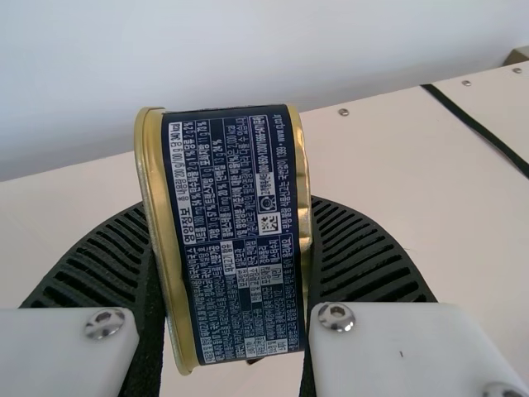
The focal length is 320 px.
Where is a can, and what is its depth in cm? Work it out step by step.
Position in the image: (235, 231)
Edge pixels: (213, 109), (252, 359)
Size in the image = sqrt((252 - 213)^2 + (359 - 109)^2) = 253 px
Physical size: about 8.0 cm
Distance = focal length * physical size / size in the image = 320 * 8.0 / 253 = 10.1 cm
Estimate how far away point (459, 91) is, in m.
0.506
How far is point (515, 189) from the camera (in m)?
0.391
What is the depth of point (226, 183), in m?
0.092
